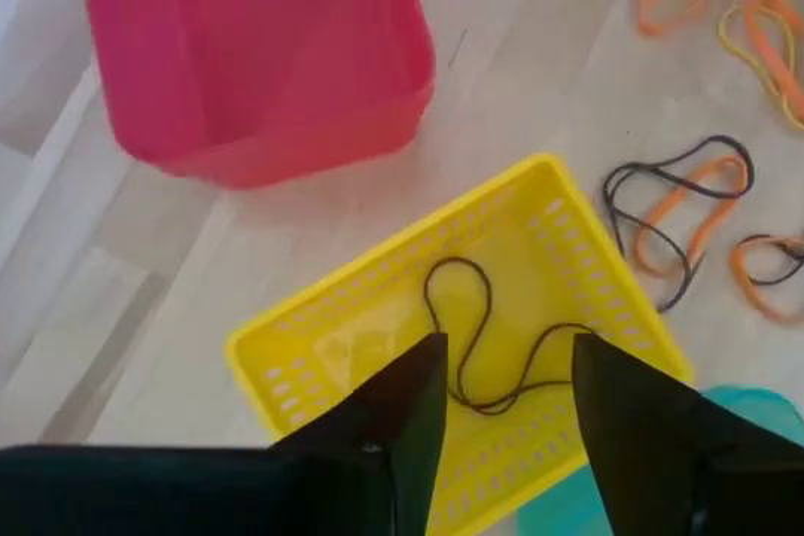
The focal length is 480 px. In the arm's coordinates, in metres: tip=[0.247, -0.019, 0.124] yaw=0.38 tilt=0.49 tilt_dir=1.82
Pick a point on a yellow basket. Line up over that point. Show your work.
Yellow basket: at (286, 350)
Spot straight below the gripper: (455, 348)
Error right in the picture ~ -0.077 m
Error up in the picture ~ -0.002 m
Picture right, in the arm's axes = (cos(yaw), sin(yaw)) = (cos(0.38), sin(0.38)) = (0.929, 0.371)
Picture up, in the arm's axes = (-sin(yaw), cos(yaw)) = (-0.371, 0.929)
Move = error right * picture right + error up * picture up = -0.077 * (0.929, 0.371) + (-0.002) * (-0.371, 0.929) = (-0.071, -0.030) m
Goal = tip + move = (0.247, -0.019) + (-0.071, -0.030) = (0.176, -0.049) m
Distance to move = sqrt((-0.071)**2 + (-0.030)**2) = 0.077 m
Lined up already (within 0.02 m)? 0.077 >= 0.02, so no
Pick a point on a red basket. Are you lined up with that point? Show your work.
Red basket: at (253, 75)
Spot straight below the gripper: (455, 348)
Error right in the picture ~ -0.106 m
Error up in the picture ~ 0.140 m
Picture right, in the arm's axes = (cos(yaw), sin(yaw)) = (cos(0.38), sin(0.38)) = (0.929, 0.371)
Picture up, in the arm's axes = (-sin(yaw), cos(yaw)) = (-0.371, 0.929)
Move = error right * picture right + error up * picture up = -0.106 * (0.929, 0.371) + 0.140 * (-0.371, 0.929) = (-0.150, 0.091) m
Goal = tip + move = (0.247, -0.019) + (-0.150, 0.091) = (0.097, 0.072) m
Distance to move = sqrt((-0.150)**2 + 0.091**2) = 0.175 m
Lined up (within 0.02 m)? 0.175 >= 0.02, so no
